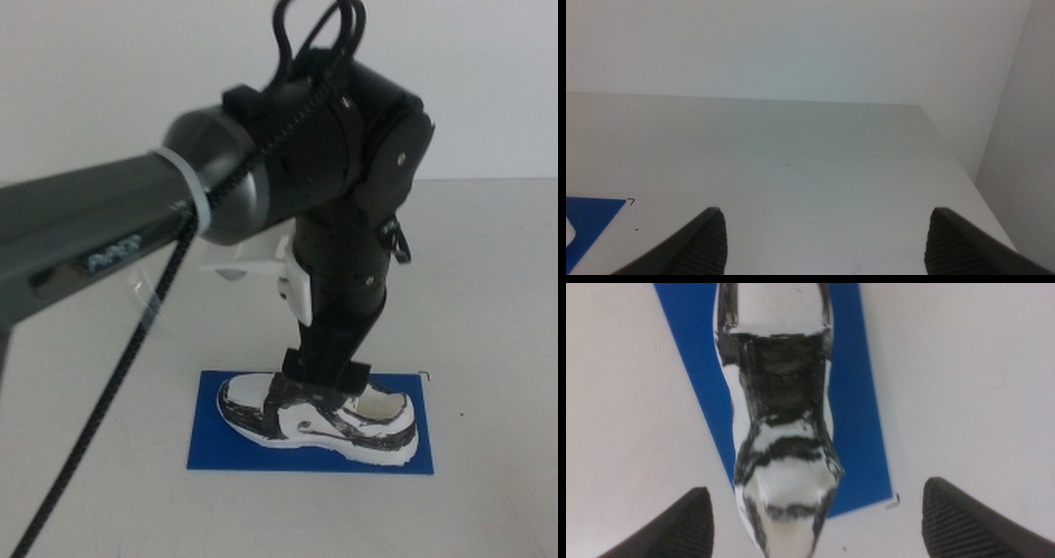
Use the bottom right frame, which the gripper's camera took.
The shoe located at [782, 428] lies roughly four centimetres from the fingertips.
